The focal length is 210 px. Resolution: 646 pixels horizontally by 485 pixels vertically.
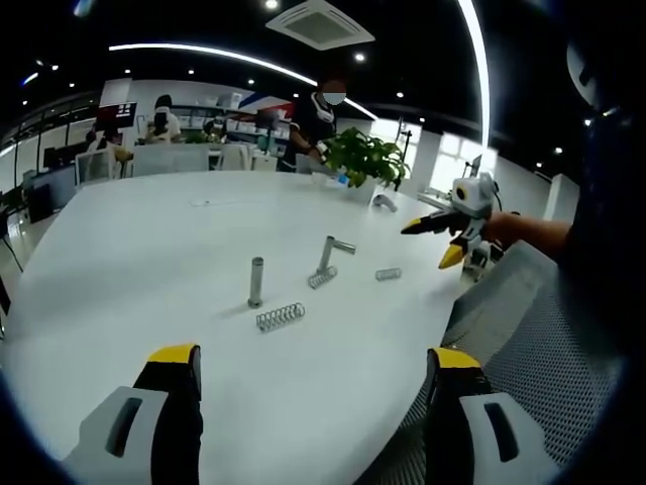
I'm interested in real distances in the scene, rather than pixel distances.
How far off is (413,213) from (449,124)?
14.703ft

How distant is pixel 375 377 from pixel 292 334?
94 mm

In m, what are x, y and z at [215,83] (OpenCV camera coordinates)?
(-2.288, -3.711, 3.238)

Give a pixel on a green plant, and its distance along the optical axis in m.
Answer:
(362, 159), 0.818 m

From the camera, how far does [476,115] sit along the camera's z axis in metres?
2.643

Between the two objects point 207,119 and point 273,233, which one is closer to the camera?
point 273,233

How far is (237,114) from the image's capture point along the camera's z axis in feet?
13.303

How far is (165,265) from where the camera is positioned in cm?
24.5

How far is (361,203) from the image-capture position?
0.920m

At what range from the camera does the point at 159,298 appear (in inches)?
7.51

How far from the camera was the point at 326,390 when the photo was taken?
0.503 ft

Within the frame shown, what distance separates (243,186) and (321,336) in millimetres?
728

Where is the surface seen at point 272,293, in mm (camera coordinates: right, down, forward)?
(-57, 52, 255)

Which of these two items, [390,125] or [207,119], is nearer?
[207,119]

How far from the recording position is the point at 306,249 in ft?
1.266

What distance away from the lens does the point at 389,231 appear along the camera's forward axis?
0.612 metres

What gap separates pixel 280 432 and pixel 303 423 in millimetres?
20

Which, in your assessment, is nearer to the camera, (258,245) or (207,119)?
(258,245)
